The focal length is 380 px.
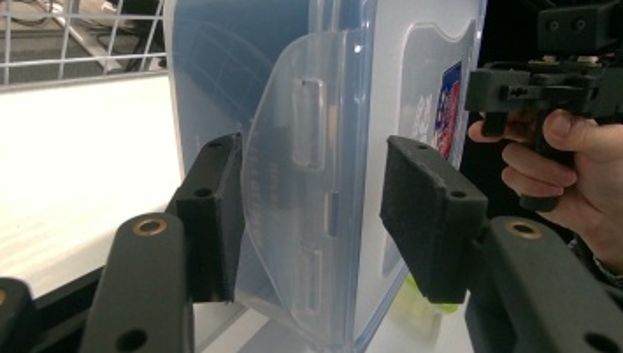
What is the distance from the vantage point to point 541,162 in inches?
11.03

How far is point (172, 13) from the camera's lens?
0.154 metres

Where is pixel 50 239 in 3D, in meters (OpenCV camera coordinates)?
(-0.234, 0.057, 0.326)

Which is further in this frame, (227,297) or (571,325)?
(227,297)

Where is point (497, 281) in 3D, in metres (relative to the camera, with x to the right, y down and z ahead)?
(0.033, 0.019, 0.070)

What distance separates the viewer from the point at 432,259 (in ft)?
0.285

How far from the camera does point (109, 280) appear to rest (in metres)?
0.059

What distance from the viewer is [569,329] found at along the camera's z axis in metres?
0.054

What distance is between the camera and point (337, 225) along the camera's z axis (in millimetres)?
131

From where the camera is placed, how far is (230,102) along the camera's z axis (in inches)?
5.89

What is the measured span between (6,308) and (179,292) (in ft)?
0.083

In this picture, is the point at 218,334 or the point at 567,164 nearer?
the point at 567,164

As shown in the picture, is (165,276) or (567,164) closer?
(165,276)

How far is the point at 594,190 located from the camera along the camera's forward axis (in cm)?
27.7

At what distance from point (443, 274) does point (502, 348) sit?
0.020m

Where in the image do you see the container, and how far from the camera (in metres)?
(330, 123), 0.118 metres

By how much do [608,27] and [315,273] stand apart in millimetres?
263

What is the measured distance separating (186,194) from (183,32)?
9.9 cm
